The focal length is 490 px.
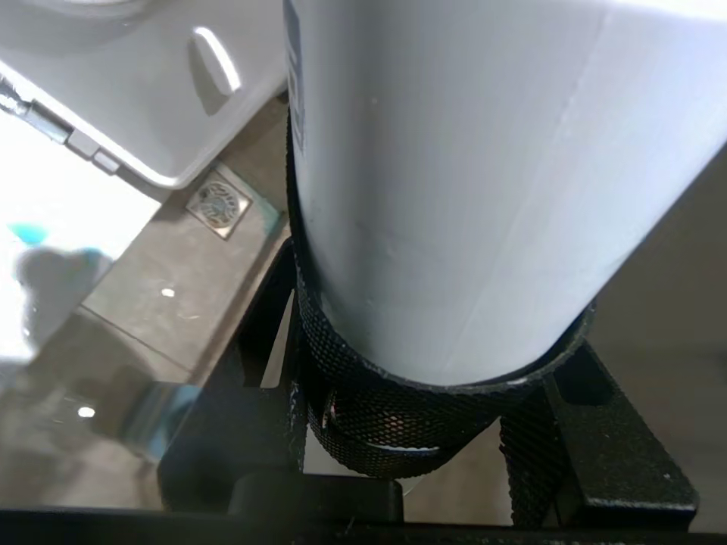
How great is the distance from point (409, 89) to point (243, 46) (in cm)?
25.6

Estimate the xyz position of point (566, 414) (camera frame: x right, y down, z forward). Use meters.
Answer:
(0.031, 0.022, 0.075)

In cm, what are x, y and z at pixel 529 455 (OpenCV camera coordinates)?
(2.8, 3.1, 8.3)

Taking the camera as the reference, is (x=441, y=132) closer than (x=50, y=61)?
Yes

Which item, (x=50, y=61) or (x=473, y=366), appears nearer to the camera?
(x=473, y=366)

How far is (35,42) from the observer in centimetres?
29.0

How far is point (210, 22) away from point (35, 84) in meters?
0.154

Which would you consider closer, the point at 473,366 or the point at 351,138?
the point at 351,138

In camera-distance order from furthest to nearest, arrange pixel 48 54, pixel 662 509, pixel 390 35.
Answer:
pixel 48 54
pixel 662 509
pixel 390 35

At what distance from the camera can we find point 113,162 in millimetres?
374

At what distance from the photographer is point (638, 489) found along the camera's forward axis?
0.065 meters

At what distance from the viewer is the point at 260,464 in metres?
0.067

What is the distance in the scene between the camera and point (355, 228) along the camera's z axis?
0.186 feet

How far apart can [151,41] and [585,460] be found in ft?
0.980

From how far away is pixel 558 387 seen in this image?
0.083 metres

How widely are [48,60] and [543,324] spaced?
35.3 centimetres

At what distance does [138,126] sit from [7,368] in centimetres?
20.3

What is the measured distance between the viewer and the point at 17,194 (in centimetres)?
36.9

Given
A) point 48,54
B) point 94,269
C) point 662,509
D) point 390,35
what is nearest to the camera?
point 390,35

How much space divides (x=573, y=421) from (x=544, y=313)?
0.022m

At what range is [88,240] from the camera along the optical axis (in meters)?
0.396

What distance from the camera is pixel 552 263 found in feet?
0.186

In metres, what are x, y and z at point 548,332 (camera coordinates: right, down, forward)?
(0.026, 0.008, 0.068)
